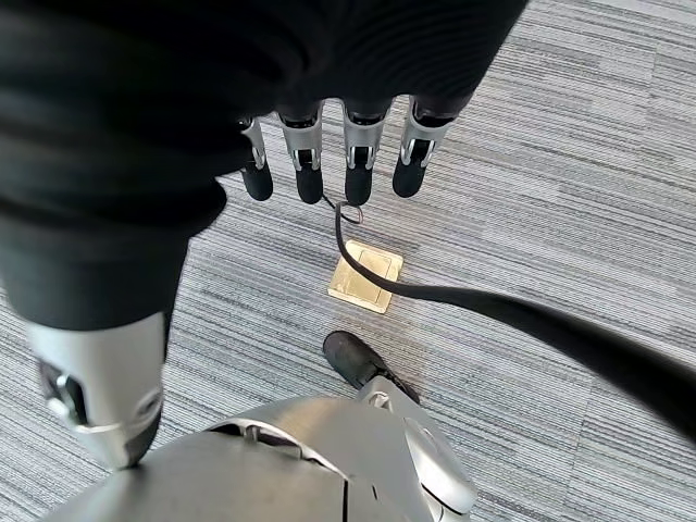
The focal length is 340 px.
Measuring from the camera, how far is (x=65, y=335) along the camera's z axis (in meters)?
0.06

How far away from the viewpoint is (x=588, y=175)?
2.017 feet

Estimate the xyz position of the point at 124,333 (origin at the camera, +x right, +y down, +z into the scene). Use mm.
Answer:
(-42, 11, 69)

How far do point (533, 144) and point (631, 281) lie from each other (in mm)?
289

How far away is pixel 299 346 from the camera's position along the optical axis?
1.938 feet

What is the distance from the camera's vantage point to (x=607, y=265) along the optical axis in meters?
0.58

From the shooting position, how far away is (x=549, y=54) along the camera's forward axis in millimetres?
673

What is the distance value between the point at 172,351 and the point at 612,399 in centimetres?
73.2

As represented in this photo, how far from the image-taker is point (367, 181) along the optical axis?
0.19 m

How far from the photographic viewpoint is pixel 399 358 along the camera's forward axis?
0.57 meters

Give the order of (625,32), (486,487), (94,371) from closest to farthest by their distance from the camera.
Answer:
(94,371)
(486,487)
(625,32)

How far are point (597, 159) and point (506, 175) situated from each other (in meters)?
0.17

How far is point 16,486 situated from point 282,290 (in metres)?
0.57

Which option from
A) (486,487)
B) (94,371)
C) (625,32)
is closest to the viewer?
(94,371)

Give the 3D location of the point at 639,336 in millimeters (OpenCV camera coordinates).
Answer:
(501, 96, 557)

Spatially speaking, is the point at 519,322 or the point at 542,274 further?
the point at 542,274

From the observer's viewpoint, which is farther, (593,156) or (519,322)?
(593,156)

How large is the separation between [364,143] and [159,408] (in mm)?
130

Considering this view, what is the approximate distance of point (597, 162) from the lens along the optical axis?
619 mm

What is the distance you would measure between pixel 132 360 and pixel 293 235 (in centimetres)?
57.0

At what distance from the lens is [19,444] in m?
0.61

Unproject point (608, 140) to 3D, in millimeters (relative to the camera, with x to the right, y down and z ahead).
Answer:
(505, -249, 626)

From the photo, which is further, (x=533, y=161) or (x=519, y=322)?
(x=533, y=161)
